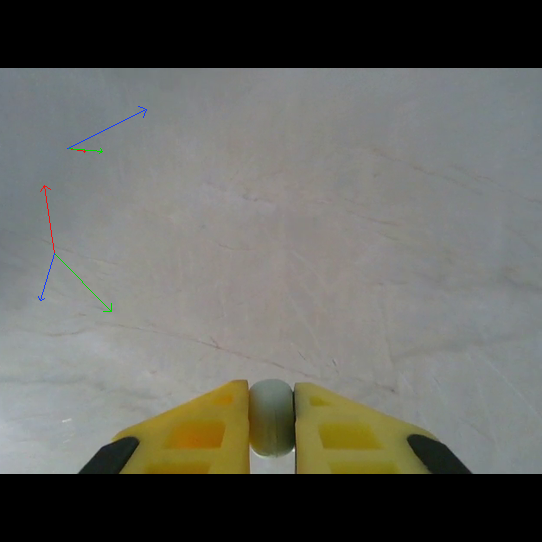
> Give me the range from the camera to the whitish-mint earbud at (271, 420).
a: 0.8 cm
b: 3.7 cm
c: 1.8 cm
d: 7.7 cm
d
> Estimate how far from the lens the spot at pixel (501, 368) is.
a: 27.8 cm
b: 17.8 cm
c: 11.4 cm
b
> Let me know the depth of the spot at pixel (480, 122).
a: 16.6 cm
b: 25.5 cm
a
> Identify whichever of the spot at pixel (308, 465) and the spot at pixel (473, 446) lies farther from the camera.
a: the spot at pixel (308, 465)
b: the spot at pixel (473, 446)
b
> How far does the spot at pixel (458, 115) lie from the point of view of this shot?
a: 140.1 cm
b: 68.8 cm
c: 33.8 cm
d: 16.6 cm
d
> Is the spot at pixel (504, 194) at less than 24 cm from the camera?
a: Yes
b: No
a
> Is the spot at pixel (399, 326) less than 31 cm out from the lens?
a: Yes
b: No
a
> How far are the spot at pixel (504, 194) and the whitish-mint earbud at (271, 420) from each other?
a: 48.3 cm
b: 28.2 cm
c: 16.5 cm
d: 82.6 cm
c
